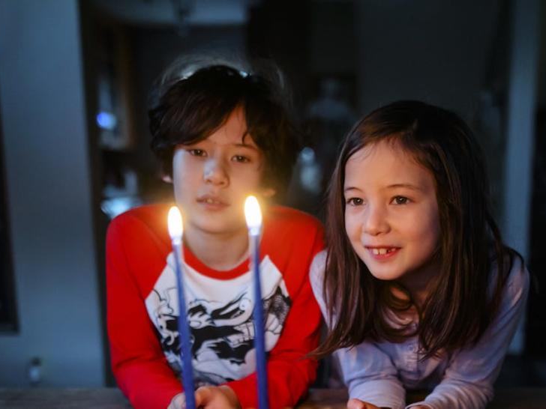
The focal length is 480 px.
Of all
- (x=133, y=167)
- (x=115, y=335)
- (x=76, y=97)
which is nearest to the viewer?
(x=115, y=335)

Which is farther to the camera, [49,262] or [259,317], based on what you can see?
[49,262]

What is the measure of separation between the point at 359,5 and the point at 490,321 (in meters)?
2.29

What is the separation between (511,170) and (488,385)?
5.42 ft

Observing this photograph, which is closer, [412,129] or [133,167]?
[412,129]

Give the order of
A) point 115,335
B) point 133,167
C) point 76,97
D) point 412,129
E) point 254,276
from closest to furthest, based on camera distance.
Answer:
1. point 254,276
2. point 412,129
3. point 115,335
4. point 76,97
5. point 133,167

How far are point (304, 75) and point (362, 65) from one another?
18.6 inches

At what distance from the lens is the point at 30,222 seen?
1.44 m

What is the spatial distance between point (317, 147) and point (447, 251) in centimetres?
226

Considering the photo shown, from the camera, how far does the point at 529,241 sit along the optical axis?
102 inches

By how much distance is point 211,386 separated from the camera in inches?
27.1

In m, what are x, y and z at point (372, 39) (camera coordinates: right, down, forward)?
(0.53, -0.87, 2.47)

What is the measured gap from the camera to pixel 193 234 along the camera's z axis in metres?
0.79

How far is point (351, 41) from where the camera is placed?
365 cm

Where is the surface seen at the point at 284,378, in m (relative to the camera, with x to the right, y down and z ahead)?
(0.02, 0.26, 0.72)

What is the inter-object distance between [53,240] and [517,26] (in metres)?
1.98

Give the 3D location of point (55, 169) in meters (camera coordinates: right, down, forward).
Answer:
(-0.60, -0.10, 1.41)

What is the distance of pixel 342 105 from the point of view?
3178 mm

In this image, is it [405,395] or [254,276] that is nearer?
[254,276]

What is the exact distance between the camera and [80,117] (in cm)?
137

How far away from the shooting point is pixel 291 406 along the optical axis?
72cm

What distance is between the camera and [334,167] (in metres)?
0.71

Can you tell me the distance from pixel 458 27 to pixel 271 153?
190cm
